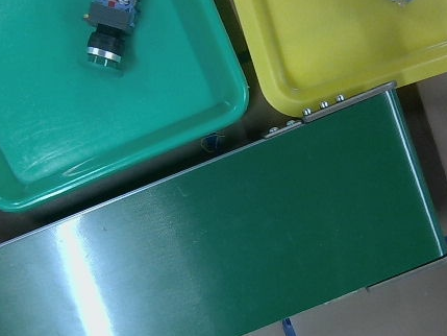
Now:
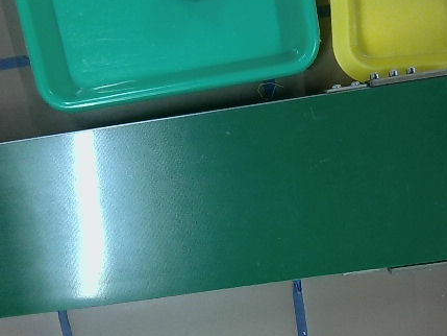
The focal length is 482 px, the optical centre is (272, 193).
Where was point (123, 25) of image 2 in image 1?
[55, 115]
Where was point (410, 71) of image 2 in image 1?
[338, 100]
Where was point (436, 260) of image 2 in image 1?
[408, 269]
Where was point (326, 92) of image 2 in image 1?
[266, 137]
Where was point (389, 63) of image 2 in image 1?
[319, 91]
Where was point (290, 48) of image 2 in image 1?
[221, 100]
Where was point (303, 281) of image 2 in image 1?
[291, 314]
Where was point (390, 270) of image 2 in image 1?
[368, 289]
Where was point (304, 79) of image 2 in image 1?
[243, 124]
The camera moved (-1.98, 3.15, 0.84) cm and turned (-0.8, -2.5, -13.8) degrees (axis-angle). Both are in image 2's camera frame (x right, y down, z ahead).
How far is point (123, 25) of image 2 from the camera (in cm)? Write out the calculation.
Match in image 1: (55, 115)
Lens distortion: small
With the camera's turn undone = (55, 115) rotated by (0.8, 2.5, 13.8) degrees = (104, 63)
Parallax in y = 63 - 25 = 38 px
Pixels from centre = 63 - 193 = -130 px
Depth = (focal length * move down - pixels from centre * move ahead) / parallax = (482 * 3.15 - (-130) * 0.84) / 38 = (1518.3 - (-109.2)) / 38 = 1627.5 / 38 = 42.8 cm
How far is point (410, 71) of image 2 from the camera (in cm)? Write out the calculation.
Match in image 1: (338, 100)
Lens distortion: small
With the camera's turn undone = (338, 100) rotated by (0.8, 2.5, 13.8) degrees = (381, 113)
Parallax in y = 113 - 71 = 42 px
Pixels from centre = 113 - 193 = -80 px
Depth = (focal length * move down - pixels from centre * move ahead) / parallax = (482 * 3.15 - (-80) * 0.84) / 42 = (1518.3 - (-67.2)) / 42 = 1585.5 / 42 = 37.8 cm
